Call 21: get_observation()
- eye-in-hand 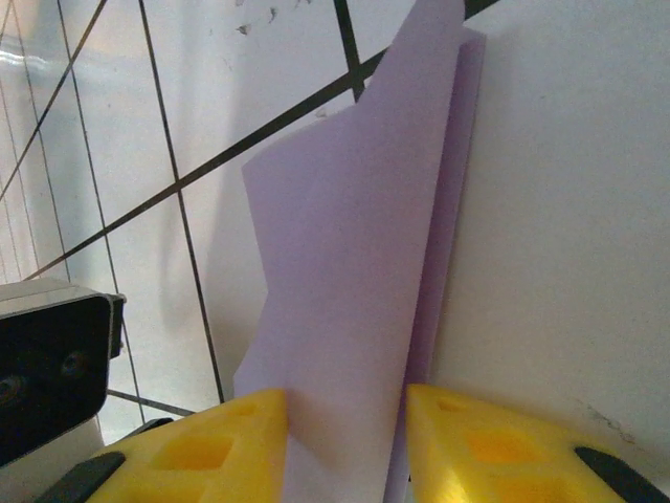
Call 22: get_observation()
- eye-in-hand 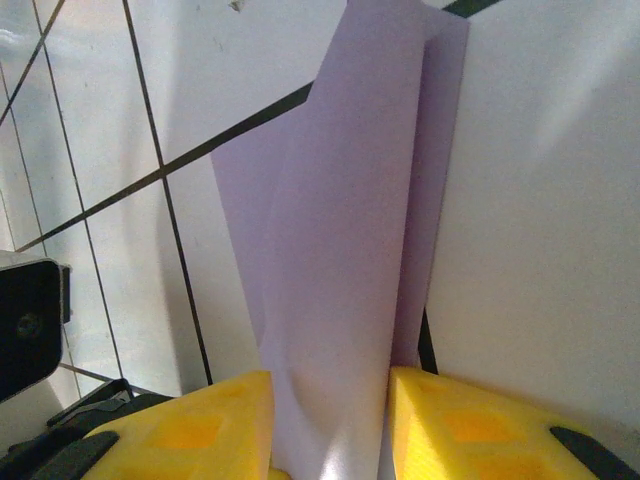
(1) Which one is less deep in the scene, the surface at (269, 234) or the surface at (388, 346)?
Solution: the surface at (388, 346)
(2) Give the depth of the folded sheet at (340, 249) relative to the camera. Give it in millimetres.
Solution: ~95mm
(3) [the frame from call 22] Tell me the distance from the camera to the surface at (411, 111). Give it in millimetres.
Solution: ~77mm
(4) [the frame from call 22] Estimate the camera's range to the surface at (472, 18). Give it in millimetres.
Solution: ~71mm
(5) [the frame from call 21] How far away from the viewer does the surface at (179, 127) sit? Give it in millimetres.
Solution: ~161mm
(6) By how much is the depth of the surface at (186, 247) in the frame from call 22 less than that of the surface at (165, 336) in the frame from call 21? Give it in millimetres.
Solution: 48mm
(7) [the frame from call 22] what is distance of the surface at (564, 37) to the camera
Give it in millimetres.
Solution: ~62mm
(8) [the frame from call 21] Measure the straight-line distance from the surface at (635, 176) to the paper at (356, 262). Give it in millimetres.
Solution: ~56mm
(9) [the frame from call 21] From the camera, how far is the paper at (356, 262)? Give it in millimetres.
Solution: ~98mm
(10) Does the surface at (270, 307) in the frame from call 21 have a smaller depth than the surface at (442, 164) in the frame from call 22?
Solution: no
